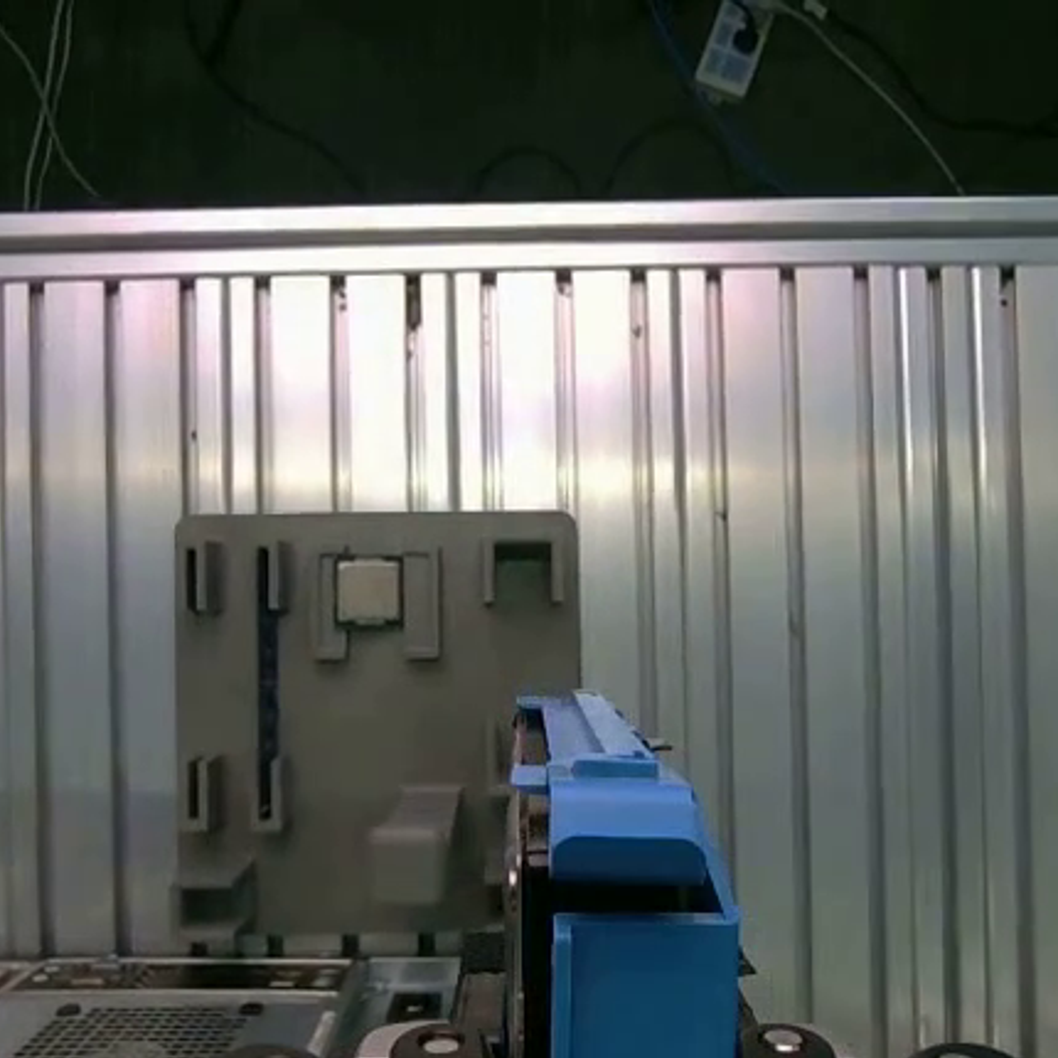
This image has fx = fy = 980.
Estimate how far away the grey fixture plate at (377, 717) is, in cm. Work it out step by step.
Actual size ≈ 22.9 cm
Edge pixels: (376, 512), (382, 953)
Size in pixels = sqrt((382 - 376)^2 + (953 - 512)^2) = 441 px
Distance from the camera = focal length * actual size / size in pixels = 980 * 22.9 / 441 = 50.9 cm
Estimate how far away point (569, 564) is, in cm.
50.9
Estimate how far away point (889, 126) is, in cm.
137.1
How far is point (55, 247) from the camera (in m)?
0.52
